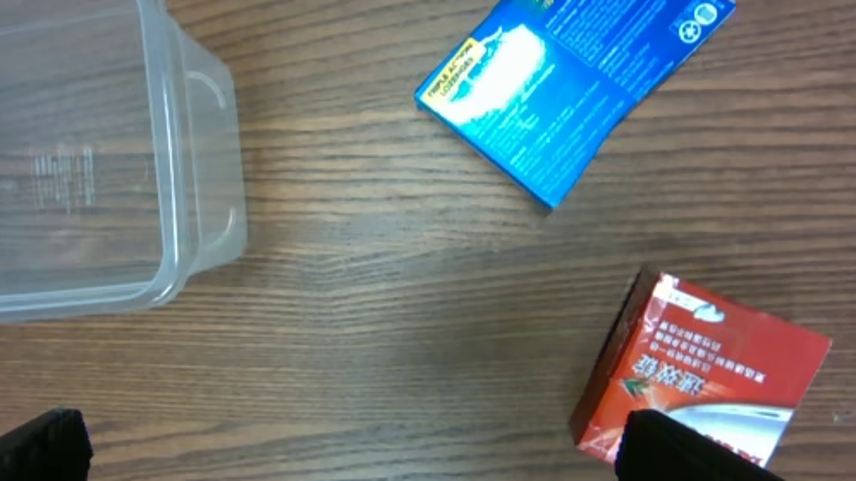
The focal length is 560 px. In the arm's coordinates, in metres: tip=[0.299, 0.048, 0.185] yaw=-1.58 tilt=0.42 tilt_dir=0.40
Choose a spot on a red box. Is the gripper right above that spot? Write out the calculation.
Red box: at (707, 361)
Spot straight below the gripper: (415, 289)
Gap right in the image ≈ 0.122 m
Gap up in the image ≈ -0.022 m
Image right, in the arm's axes = (cos(yaw), sin(yaw)) = (cos(-1.58), sin(-1.58)) = (-0.009, -1.000)
Image up, in the arm's axes = (-sin(yaw), cos(yaw)) = (1.000, -0.009)
Move = gap right * image right + gap up * image up = 0.122 * (-0.009, -1.000) + (-0.022) * (1.000, -0.009) = (-0.023, -0.122) m
Target = tip + move = (0.299, 0.048) + (-0.023, -0.122) = (0.276, -0.074) m
Length of the move = sqrt((-0.023)^2 + (-0.122)^2) = 0.124 m
Lined up (within 0.02 m)? 0.124 >= 0.02, so no
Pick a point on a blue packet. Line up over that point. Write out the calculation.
Blue packet: at (609, 14)
Spot straight below the gripper: (415, 289)
Gap right in the image ≈ 0.082 m
Gap up in the image ≈ 0.123 m
Image right, in the arm's axes = (cos(yaw), sin(yaw)) = (cos(-1.58), sin(-1.58)) = (-0.009, -1.000)
Image up, in the arm's axes = (-sin(yaw), cos(yaw)) = (1.000, -0.009)
Move = gap right * image right + gap up * image up = 0.082 * (-0.009, -1.000) + 0.123 * (1.000, -0.009) = (0.122, -0.083) m
Target = tip + move = (0.299, 0.048) + (0.122, -0.083) = (0.421, -0.035) m
Length of the move = sqrt(0.122^2 + (-0.083)^2) = 0.148 m
Lined up already (within 0.02 m)? 0.148 >= 0.02, so no
